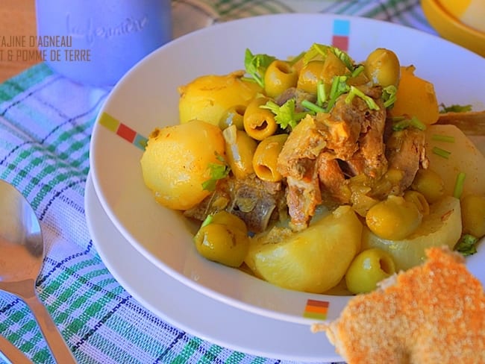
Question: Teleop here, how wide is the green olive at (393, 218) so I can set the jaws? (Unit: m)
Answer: 0.021

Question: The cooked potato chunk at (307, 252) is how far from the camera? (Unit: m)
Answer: 0.445

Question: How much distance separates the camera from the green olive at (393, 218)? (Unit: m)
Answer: 0.446

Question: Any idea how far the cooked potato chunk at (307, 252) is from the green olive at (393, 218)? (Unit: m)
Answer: 0.043

